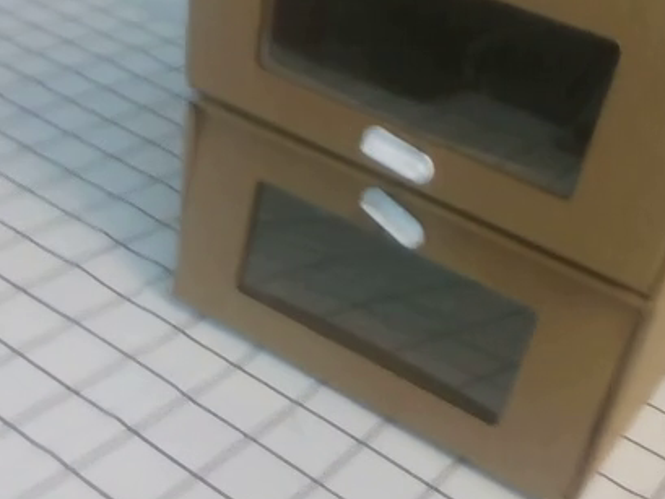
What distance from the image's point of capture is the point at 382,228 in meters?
0.51

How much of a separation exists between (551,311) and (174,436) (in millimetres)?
214

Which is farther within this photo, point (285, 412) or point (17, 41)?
point (17, 41)

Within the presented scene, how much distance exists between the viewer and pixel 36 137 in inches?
31.26

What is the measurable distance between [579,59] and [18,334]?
1.194 feet

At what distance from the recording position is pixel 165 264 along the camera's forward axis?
66.9 centimetres

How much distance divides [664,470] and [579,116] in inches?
9.80

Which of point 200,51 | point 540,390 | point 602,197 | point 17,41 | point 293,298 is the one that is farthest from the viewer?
point 17,41

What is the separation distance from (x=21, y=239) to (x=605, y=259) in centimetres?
40.6

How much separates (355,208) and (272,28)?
0.10 m

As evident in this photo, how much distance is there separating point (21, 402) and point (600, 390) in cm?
30.7

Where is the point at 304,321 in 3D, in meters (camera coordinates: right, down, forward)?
(-0.016, 0.042, 0.576)

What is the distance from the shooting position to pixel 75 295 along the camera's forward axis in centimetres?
63.0

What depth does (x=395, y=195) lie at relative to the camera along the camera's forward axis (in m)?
0.50

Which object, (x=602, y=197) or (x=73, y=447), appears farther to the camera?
(x=73, y=447)

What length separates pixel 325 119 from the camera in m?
0.50

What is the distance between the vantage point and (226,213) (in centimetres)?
57.3

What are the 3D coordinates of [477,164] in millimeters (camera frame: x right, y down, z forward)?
(67, -39, 456)

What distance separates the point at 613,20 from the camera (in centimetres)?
39.0

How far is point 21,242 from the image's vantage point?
67.0 cm

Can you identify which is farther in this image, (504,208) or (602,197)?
(504,208)

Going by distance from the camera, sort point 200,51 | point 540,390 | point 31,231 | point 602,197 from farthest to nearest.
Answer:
point 31,231, point 200,51, point 540,390, point 602,197

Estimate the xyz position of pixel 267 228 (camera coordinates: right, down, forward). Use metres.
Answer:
(-0.037, -0.012, 0.568)
